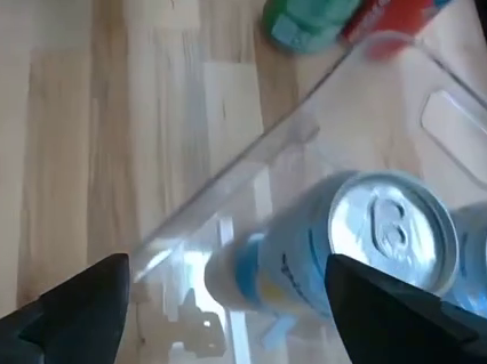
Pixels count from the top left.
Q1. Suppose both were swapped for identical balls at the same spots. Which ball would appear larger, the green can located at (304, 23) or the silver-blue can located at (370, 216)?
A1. The silver-blue can.

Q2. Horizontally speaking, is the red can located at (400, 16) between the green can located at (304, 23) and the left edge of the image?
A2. No.

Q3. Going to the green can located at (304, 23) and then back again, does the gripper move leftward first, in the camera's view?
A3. No.

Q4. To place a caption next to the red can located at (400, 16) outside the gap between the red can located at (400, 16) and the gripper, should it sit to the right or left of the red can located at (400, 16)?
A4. Right.

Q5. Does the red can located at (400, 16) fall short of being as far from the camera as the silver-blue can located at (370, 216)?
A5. No.

